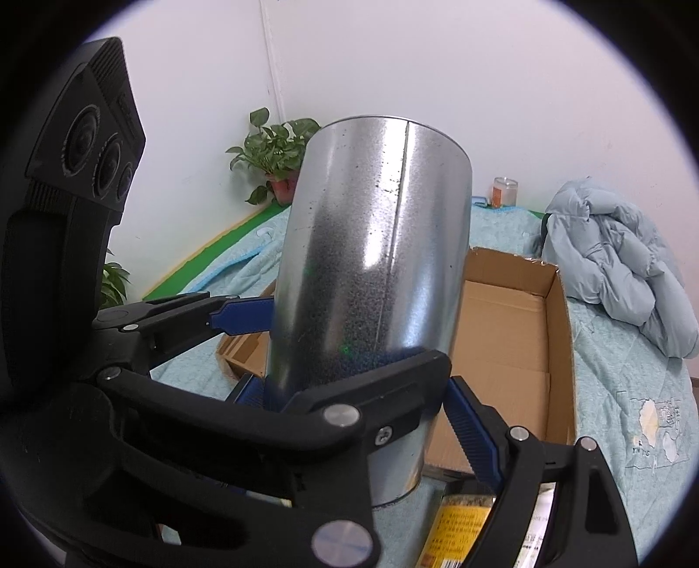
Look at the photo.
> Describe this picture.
A black gripper holds a shiny metal cylinder above a light blue quilted surface with a cardboard box, a puffy grey-blue item and a leafy plant near white walls.
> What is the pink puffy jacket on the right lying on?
It's pale grey-blue, lying on a light blue quilted cover.
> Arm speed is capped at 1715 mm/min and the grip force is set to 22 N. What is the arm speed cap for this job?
1715 mm/min
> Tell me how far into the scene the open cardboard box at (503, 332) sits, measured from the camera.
It's 36.1 centimetres away.
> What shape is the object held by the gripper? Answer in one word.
Cylinder
